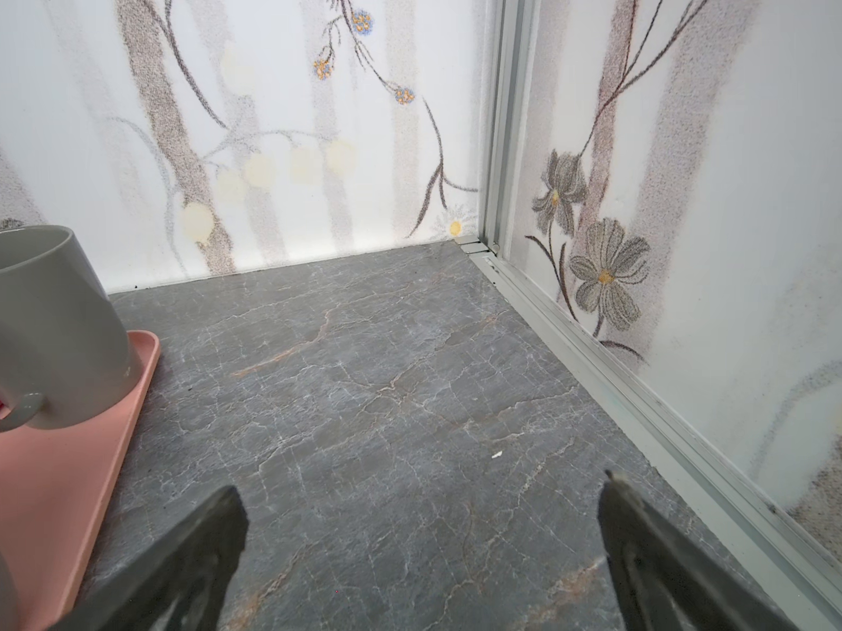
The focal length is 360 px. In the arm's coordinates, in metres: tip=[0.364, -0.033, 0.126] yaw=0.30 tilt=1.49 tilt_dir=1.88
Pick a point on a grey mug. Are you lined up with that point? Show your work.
Grey mug: pixel (3, 291)
Where the gripper would land if lowered straight down: below the picture
Gap right in the picture ≈ -0.236 m
Gap up in the picture ≈ 0.124 m
Picture right, in the arm's axes = (cos(yaw), sin(yaw)) = (cos(0.30), sin(0.30)) = (0.955, 0.296)
Picture up, in the arm's axes = (-sin(yaw), cos(yaw)) = (-0.296, 0.955)
Move = gap right × picture right + gap up × picture up = -0.236 × (0.955, 0.296) + 0.124 × (-0.296, 0.955) = (-0.262, 0.049) m
Goal = tip + move = (0.364, -0.033) + (-0.262, 0.049) = (0.102, 0.016) m
Length of the move = √((-0.262)² + 0.049²) = 0.267 m
Lined up (within 0.02 m)? 0.267 ≥ 0.02, so no
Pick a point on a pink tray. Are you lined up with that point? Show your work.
Pink tray: pixel (31, 480)
Where the gripper would land if lowered straight down: below the picture
Gap right in the picture ≈ -0.245 m
Gap up in the picture ≈ 0.083 m
Picture right, in the arm's axes = (cos(yaw), sin(yaw)) = (cos(0.30), sin(0.30)) = (0.955, 0.296)
Picture up, in the arm's axes = (-sin(yaw), cos(yaw)) = (-0.296, 0.955)
Move = gap right × picture right + gap up × picture up = -0.245 × (0.955, 0.296) + 0.083 × (-0.296, 0.955) = (-0.259, 0.007) m
Goal = tip + move = (0.364, -0.033) + (-0.259, 0.007) = (0.105, -0.026) m
Length of the move = √((-0.259)² + 0.007²) = 0.259 m
Lined up (within 0.02 m)? 0.259 ≥ 0.02, so no
